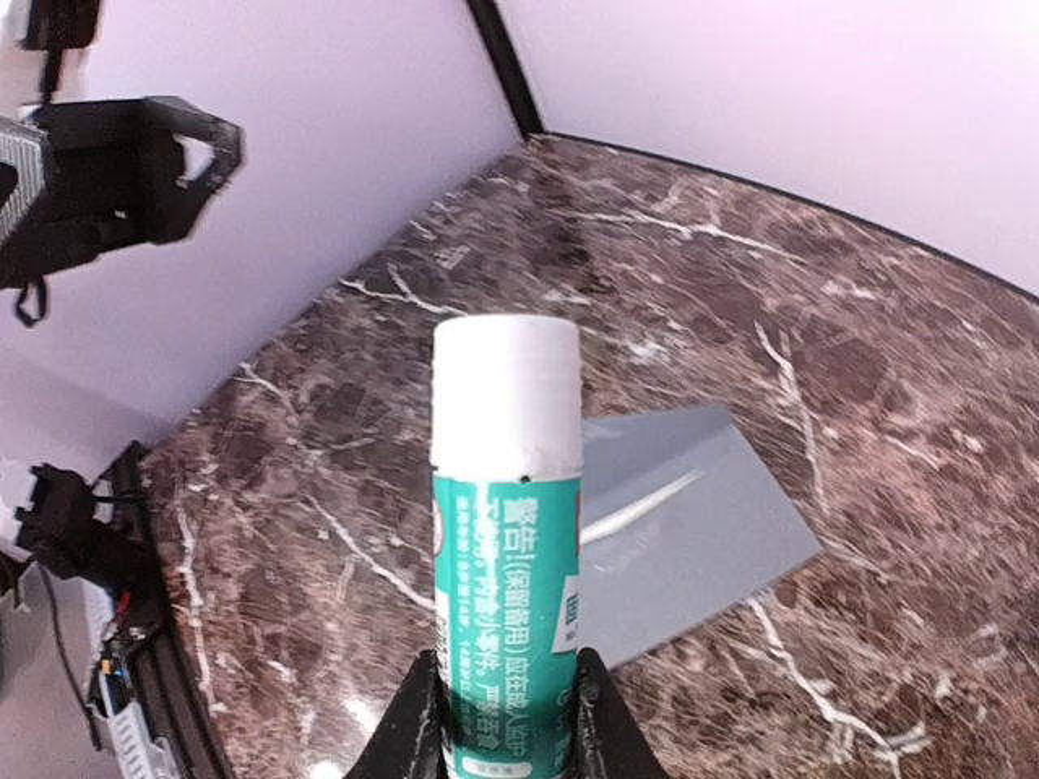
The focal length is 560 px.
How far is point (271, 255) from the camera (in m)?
0.641
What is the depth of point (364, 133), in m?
0.643
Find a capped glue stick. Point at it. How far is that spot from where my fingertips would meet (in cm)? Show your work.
Where the fingertips would meet: at (506, 673), depth ~ 9.4 cm
Capped glue stick: at (504, 487), depth ~ 7.5 cm
Ahead = object depth - fingertip depth = 7.5 - 9.4 = -1.9 cm
Right of the fingertips ~ 0.0 cm
Down from the fingertips ~ -3.9 cm
Total distance = sqrt(ahead**2 + right**2 + down**2) = sqrt((-1.9)**2 + 0.0**2 + (-3.9)**2) = 4.3 cm
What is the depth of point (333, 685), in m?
0.340
